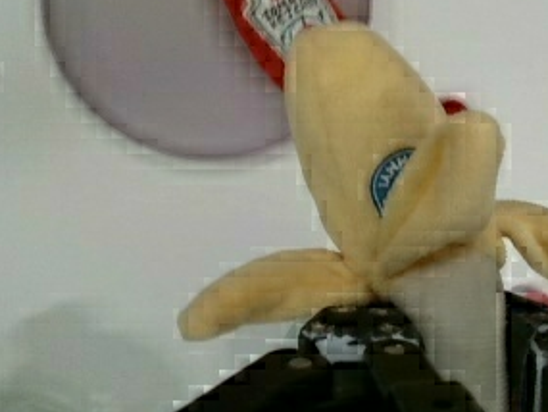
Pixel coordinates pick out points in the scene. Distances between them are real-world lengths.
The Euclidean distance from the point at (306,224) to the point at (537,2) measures 8.8 inches.
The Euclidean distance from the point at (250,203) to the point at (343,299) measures 10.0 inches.
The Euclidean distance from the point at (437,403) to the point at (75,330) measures 14.2 inches.
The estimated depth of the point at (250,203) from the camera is 15.9 inches.
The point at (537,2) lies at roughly 15.9 inches from the camera.
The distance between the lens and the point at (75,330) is 16.0 inches.
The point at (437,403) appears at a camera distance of 3.3 inches.
